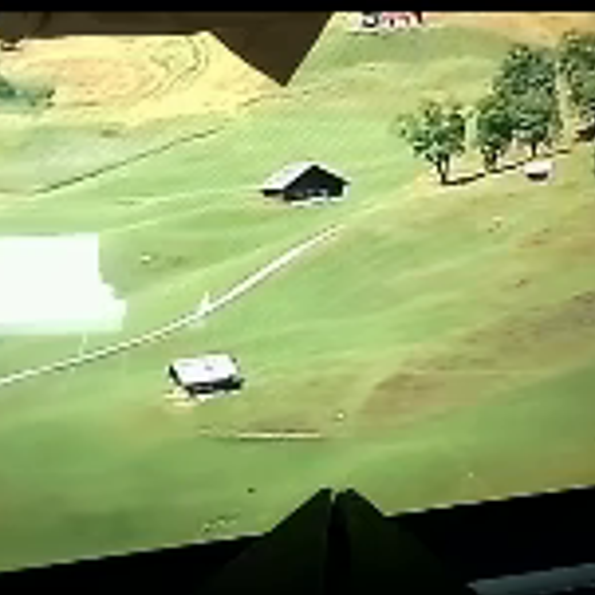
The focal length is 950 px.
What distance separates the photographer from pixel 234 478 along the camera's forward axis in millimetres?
400

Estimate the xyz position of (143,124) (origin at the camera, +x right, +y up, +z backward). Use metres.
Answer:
(-0.062, 0.070, -0.388)

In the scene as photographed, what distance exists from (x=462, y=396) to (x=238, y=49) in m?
0.172

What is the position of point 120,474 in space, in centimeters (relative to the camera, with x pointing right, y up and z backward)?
(-7.4, -7.5, -39.6)

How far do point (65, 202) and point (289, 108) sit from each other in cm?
9.9

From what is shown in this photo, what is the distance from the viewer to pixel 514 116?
40.3 cm

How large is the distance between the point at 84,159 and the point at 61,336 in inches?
2.87

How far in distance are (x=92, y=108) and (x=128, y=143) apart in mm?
19

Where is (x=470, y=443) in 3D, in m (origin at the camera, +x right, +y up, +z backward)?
(0.076, -0.064, -0.410)

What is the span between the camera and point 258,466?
1.314 ft

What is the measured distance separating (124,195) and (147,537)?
14.4 cm

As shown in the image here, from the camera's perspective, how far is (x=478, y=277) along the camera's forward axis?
0.403 metres

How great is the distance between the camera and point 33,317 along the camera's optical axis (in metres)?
0.386

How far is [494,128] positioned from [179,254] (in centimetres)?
14.1

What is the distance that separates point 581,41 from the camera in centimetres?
40.1

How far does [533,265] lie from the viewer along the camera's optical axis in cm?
40.5

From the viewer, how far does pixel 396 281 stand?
0.399 metres

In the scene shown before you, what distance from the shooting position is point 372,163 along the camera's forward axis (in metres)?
0.396
